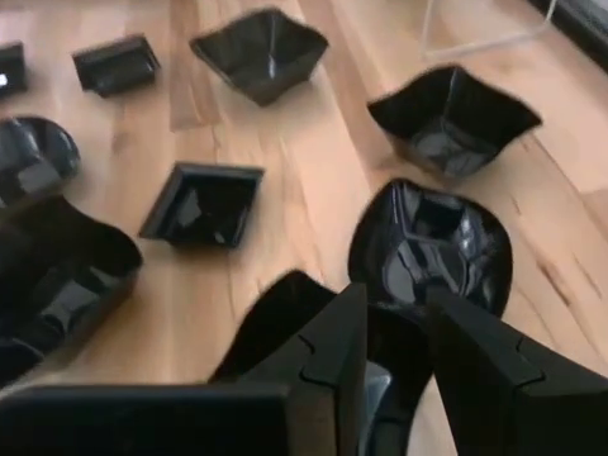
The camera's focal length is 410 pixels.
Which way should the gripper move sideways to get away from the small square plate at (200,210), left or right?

right

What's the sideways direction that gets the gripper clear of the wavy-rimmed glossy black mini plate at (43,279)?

right

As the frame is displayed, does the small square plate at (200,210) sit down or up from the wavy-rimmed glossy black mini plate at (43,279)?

up

